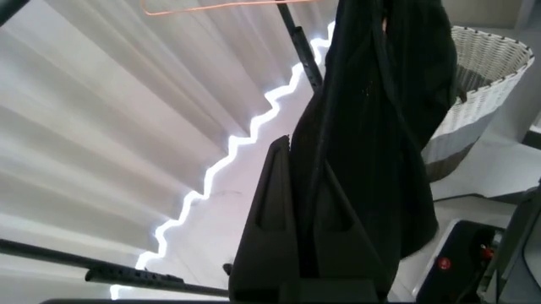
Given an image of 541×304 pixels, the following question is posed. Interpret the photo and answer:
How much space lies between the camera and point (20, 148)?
0.830m

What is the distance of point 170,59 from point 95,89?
28.4 centimetres

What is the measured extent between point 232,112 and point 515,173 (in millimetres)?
1149

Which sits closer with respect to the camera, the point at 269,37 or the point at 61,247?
the point at 61,247

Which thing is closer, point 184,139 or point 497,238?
point 497,238

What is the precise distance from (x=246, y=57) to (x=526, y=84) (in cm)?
116.8

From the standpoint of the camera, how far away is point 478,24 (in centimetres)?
130.7

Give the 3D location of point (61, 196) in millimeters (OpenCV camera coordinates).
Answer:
(-726, 150, 969)

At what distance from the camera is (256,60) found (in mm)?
1331

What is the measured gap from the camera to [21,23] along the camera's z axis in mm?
720

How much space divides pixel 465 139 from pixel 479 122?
6.8 cm

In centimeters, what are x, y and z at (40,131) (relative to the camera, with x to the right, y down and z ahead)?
(-70.0, -7.0, 85.0)

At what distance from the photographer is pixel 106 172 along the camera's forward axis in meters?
1.045

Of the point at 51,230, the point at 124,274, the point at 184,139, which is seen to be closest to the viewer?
the point at 124,274

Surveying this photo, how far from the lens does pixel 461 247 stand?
0.712 metres

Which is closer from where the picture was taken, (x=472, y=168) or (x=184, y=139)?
(x=472, y=168)

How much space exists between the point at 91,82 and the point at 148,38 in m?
0.240

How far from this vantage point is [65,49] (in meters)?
0.811

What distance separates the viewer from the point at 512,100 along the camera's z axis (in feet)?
3.564

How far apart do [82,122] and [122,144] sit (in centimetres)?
16.0

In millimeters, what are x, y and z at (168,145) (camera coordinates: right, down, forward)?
(-424, -35, 1189)

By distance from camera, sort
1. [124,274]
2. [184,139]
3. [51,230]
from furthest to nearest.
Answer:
[184,139] > [51,230] > [124,274]

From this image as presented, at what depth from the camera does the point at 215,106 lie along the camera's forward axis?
4.196 ft
